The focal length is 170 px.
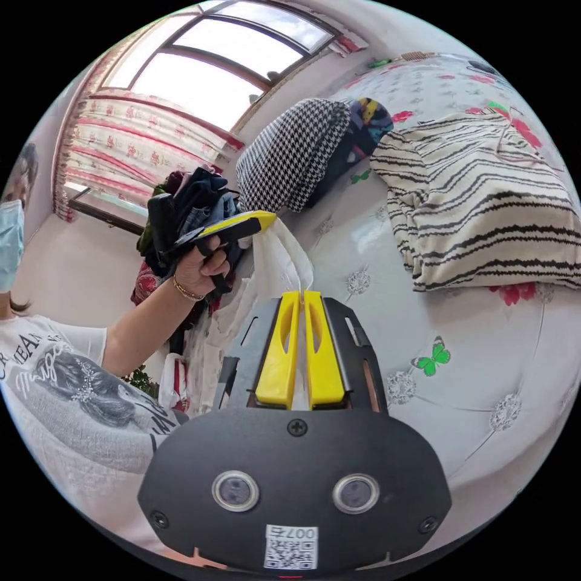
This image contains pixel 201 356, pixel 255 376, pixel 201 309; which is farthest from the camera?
pixel 201 309

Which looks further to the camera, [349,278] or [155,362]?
[155,362]

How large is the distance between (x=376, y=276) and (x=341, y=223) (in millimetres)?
141

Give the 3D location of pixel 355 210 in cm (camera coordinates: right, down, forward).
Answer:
(12.6, -16.1, 28.8)

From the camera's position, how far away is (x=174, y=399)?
672 mm

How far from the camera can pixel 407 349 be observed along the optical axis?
6.43 inches

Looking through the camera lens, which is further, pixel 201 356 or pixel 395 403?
pixel 201 356

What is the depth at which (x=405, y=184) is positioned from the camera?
0.192 meters

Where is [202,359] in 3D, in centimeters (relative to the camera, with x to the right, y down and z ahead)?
(-37.3, 27.7, 65.3)

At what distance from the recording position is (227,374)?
66 mm

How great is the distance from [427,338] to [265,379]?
0.608ft

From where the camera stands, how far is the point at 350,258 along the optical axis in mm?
266

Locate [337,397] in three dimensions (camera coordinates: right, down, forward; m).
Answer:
(0.018, 0.039, 0.057)

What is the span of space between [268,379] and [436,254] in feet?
0.606

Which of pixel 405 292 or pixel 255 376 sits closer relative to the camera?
pixel 255 376

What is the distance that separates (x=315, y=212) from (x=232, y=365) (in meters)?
0.399

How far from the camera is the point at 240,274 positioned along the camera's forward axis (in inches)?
24.01

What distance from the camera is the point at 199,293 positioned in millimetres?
266

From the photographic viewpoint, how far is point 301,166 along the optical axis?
29.2 centimetres

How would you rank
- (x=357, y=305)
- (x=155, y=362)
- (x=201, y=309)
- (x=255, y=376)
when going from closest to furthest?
(x=255, y=376) < (x=357, y=305) < (x=201, y=309) < (x=155, y=362)

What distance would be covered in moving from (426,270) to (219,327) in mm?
616

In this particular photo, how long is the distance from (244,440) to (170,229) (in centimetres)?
27.1

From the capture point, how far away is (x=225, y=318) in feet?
1.894
